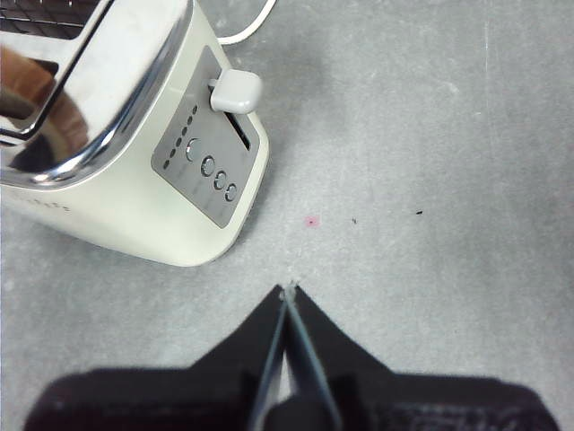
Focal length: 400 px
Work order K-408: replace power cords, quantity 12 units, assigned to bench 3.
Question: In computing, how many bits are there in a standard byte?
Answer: Eight bits

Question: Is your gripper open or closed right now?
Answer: It looks closed

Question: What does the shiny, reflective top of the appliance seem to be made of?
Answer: Polished metal

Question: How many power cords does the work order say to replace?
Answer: The work order says to replace 12 units.

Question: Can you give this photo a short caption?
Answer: Cream toaster on a grey surface

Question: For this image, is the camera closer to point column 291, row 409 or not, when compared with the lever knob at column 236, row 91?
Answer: Yep

